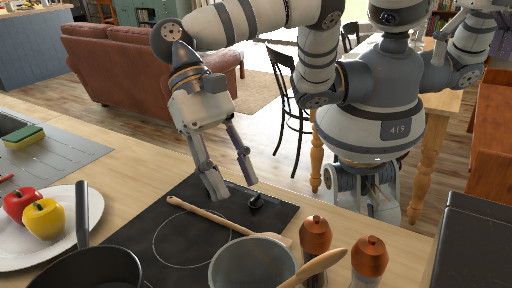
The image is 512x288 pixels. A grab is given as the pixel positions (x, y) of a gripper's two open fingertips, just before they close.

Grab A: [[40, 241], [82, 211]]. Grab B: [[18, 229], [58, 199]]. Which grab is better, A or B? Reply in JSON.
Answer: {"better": "B", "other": "misses"}

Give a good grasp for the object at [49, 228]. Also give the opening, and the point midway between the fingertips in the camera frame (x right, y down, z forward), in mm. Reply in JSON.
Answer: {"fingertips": [[20, 230], [60, 199]], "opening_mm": 89, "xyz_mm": [-414, 136, 636]}

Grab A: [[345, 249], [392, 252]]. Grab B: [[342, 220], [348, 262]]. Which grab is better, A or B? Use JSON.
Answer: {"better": "A", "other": "slips"}

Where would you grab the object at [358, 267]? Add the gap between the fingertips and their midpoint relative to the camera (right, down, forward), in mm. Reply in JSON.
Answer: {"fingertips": [[342, 263], [398, 252]], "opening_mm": 83, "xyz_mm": [156, 155, 449]}

